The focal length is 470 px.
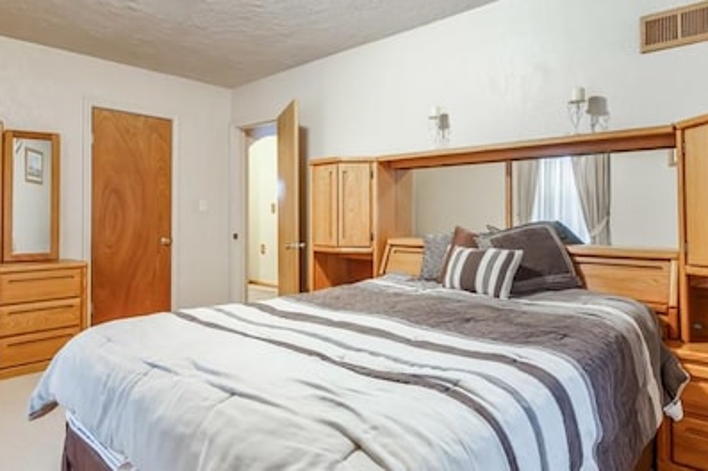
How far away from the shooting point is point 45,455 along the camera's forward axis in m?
2.35

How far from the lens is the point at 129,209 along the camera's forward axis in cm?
430

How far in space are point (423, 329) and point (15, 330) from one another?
3.16m

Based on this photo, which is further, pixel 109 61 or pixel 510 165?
pixel 109 61

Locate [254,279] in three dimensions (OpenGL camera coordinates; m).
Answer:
(-1.29, -0.54, -6.08)

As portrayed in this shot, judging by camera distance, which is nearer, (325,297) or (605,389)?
(605,389)

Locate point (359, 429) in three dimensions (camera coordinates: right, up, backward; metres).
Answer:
(0.01, -0.37, -0.92)

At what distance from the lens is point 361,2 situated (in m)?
2.96

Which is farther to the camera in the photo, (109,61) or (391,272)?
(109,61)

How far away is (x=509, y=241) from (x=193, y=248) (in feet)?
10.8

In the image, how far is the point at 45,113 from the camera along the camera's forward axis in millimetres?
3781

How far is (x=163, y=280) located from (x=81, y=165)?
4.23ft

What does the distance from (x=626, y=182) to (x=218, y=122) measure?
153 inches

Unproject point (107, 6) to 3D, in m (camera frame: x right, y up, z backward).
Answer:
(-1.60, 1.50, -2.97)

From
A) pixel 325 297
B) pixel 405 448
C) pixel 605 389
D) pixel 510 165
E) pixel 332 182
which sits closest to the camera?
pixel 405 448

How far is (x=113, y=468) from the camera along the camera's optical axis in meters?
1.45

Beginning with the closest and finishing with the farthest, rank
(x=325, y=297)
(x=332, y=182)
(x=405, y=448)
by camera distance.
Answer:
(x=405, y=448), (x=325, y=297), (x=332, y=182)

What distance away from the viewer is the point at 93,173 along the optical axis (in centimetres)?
407

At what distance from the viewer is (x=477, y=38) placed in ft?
10.1

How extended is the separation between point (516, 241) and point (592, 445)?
4.73 ft

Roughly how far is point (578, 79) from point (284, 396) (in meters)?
2.50

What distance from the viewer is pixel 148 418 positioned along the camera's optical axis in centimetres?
119

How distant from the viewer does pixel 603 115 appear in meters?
2.58
